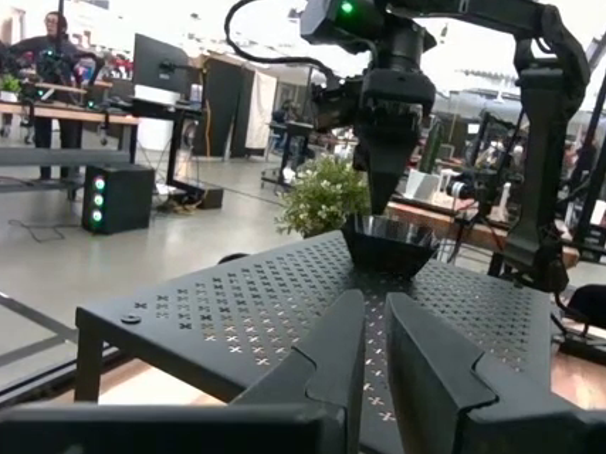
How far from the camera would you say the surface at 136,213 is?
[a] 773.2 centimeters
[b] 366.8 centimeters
b

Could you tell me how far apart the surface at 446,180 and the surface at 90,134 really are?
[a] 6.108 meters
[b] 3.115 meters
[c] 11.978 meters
b

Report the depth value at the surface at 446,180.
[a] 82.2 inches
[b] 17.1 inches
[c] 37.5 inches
a

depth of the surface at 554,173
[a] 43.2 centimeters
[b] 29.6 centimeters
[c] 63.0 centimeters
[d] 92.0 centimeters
c

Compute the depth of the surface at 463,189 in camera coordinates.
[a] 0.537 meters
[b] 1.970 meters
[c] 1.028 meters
b

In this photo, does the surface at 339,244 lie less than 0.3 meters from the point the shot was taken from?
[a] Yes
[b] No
b

